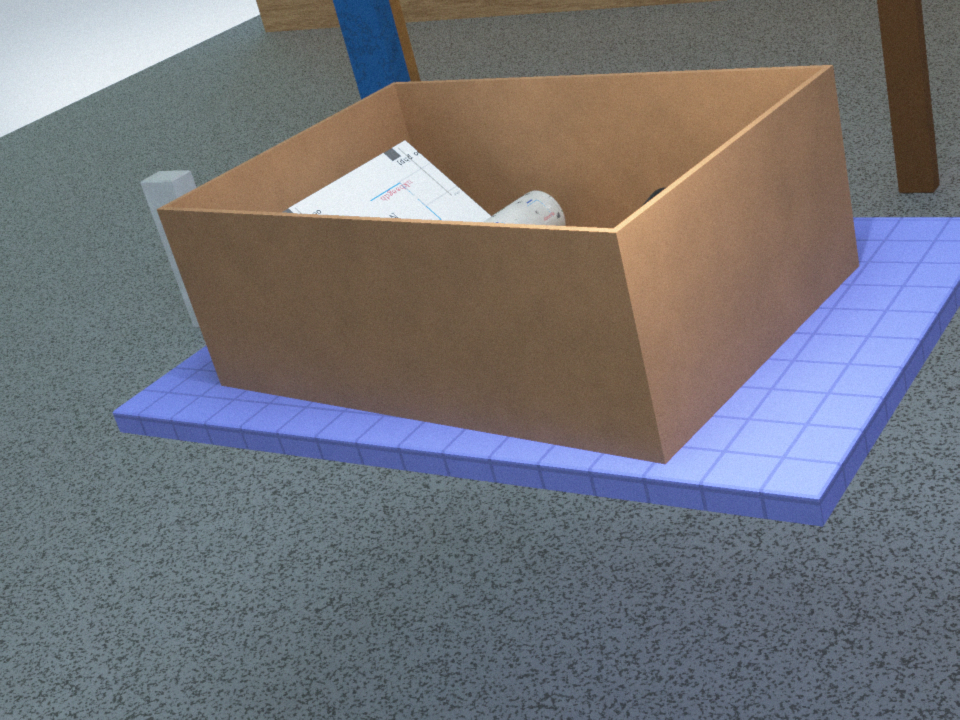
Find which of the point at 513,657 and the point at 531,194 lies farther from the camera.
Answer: the point at 513,657
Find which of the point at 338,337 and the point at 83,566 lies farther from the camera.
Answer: the point at 83,566
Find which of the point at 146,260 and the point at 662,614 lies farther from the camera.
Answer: the point at 146,260
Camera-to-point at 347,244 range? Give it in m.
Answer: 1.29 meters
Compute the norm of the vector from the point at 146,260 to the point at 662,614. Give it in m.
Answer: 2.55 meters
